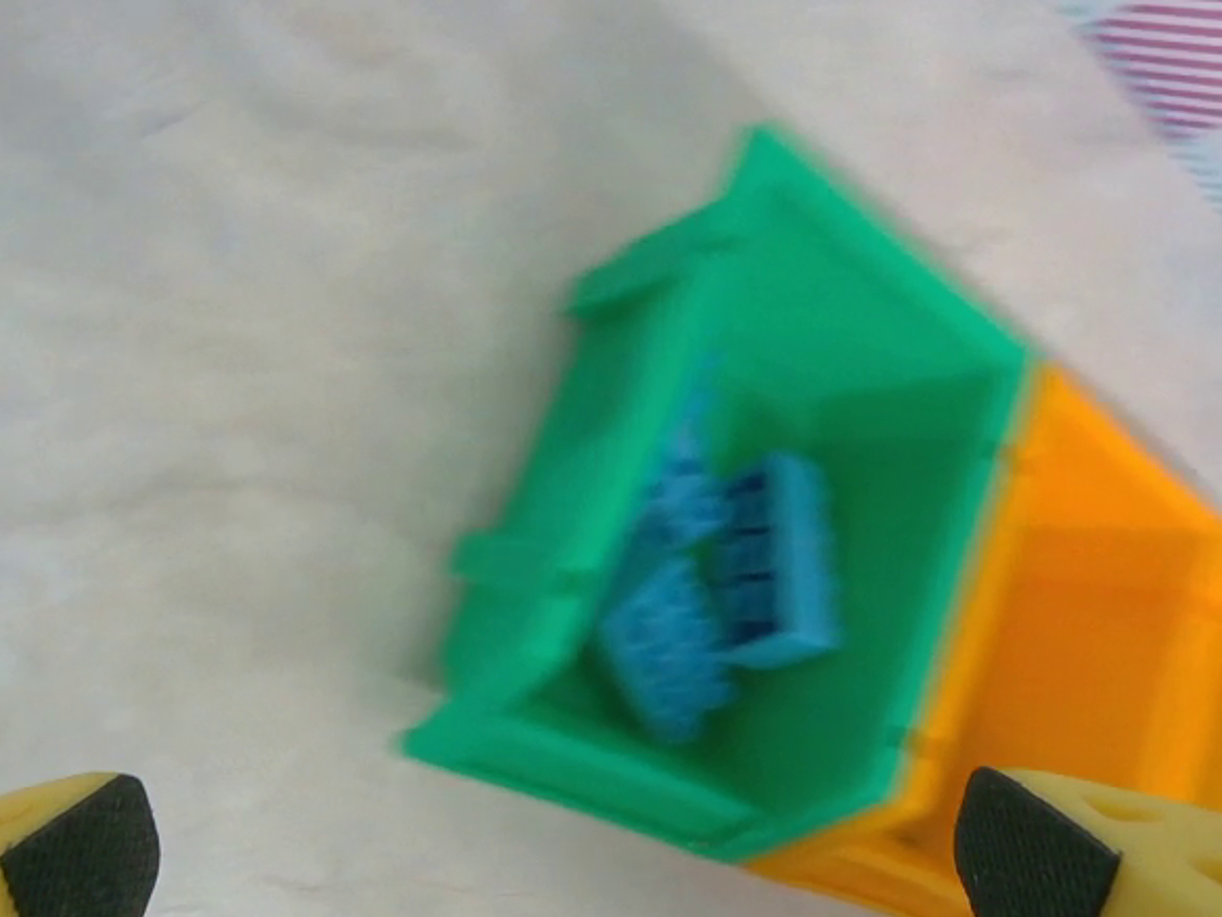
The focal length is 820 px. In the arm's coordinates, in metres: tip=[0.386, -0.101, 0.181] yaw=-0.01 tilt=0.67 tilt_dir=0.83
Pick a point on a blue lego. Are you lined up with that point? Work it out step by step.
Blue lego: pixel (773, 549)
Spot straight below the gripper: (295, 644)
Gap right in the picture ~ 0.137 m
Gap up in the picture ~ 0.024 m
Picture right, in the arm's axes = (cos(yaw), sin(yaw)) = (cos(-0.01), sin(-0.01)) = (1.000, -0.010)
Picture up, in the arm's axes = (-sin(yaw), cos(yaw)) = (0.010, 1.000)
Move = gap right * picture right + gap up * picture up = 0.137 * (1.000, -0.010) + 0.024 * (0.010, 1.000) = (0.137, 0.023) m
New position = tip + move = (0.386, -0.101) + (0.137, 0.023) = (0.523, -0.078) m
Length of the move = sqrt(0.137**2 + 0.023**2) = 0.139 m
Lined up (within 0.02 m)? 0.139 >= 0.02, so no
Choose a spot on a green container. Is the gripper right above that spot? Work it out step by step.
Green container: pixel (842, 354)
Spot straight below the gripper: (295, 644)
Gap right in the picture ~ 0.166 m
Gap up in the picture ~ 0.088 m
Picture right, in the arm's axes = (cos(yaw), sin(yaw)) = (cos(-0.01), sin(-0.01)) = (1.000, -0.010)
Picture up, in the arm's axes = (-sin(yaw), cos(yaw)) = (0.010, 1.000)
Move = gap right * picture right + gap up * picture up = 0.166 * (1.000, -0.010) + 0.088 * (0.010, 1.000) = (0.167, 0.086) m
New position = tip + move = (0.386, -0.101) + (0.167, 0.086) = (0.553, -0.015) m
Length of the move = sqrt(0.167**2 + 0.086**2) = 0.188 m
Lined up (within 0.02 m)? 0.188 >= 0.02, so no
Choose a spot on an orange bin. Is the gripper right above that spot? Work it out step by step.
Orange bin: pixel (1089, 658)
Spot straight below the gripper: (295, 644)
Gap right in the picture ~ 0.287 m
Gap up in the picture ~ -0.021 m
Picture right, in the arm's axes = (cos(yaw), sin(yaw)) = (cos(-0.01), sin(-0.01)) = (1.000, -0.010)
Picture up, in the arm's axes = (-sin(yaw), cos(yaw)) = (0.010, 1.000)
Move = gap right * picture right + gap up * picture up = 0.287 * (1.000, -0.010) + (-0.021) * (0.010, 1.000) = (0.287, -0.024) m
New position = tip + move = (0.386, -0.101) + (0.287, -0.024) = (0.673, -0.125) m
Length of the move = sqrt(0.287**2 + (-0.024)**2) = 0.288 m
Lined up (within 0.02 m)? 0.288 >= 0.02, so no
